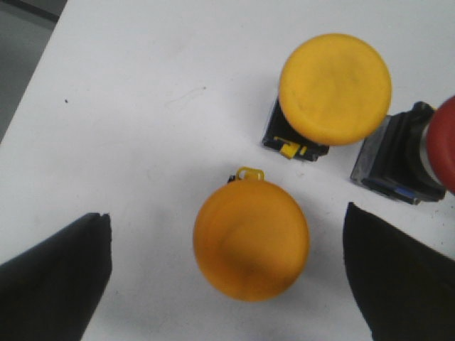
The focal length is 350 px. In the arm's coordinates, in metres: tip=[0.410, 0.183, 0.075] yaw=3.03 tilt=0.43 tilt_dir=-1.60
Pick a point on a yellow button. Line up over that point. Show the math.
Yellow button: at (335, 83)
Where the gripper would land: (226, 255)
Error right in the image ≈ 0.035 m
Error up in the image ≈ 0.058 m
Image right, in the arm's axes = (cos(yaw), sin(yaw)) = (cos(3.03), sin(3.03)) = (-0.994, 0.111)
Image up, in the arm's axes = (-sin(yaw), cos(yaw)) = (-0.111, -0.994)
Move = error right · image right + error up · image up = 0.035 · (-0.994, 0.111) + 0.058 · (-0.111, -0.994) = (-0.041, -0.054) m
Target = tip + move = (0.410, 0.183) + (-0.041, -0.054) = (0.369, 0.129) m
Distance to move = √((-0.041)² + (-0.054)²) = 0.068 m
Already lined up (within 0.02 m)? 0.068 ≥ 0.02, so no
